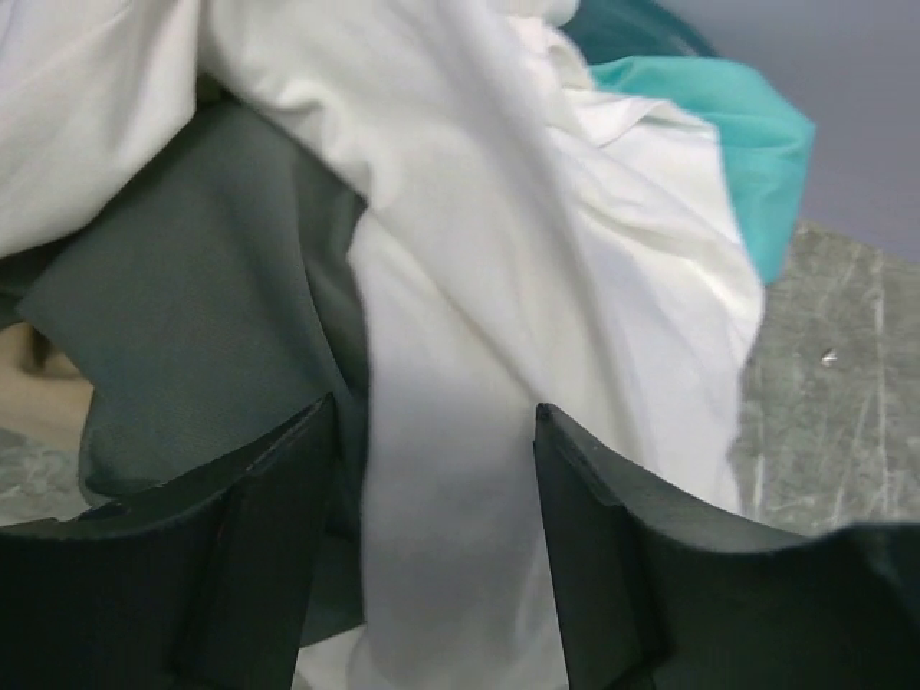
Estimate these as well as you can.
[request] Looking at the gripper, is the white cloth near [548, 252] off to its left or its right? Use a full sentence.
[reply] Measured against the claw, the white cloth near [548, 252] lies right.
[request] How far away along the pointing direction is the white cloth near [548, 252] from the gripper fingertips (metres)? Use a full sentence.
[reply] In the gripper's forward direction, the gap from the tips to the white cloth near [548, 252] measures 0.040 metres.
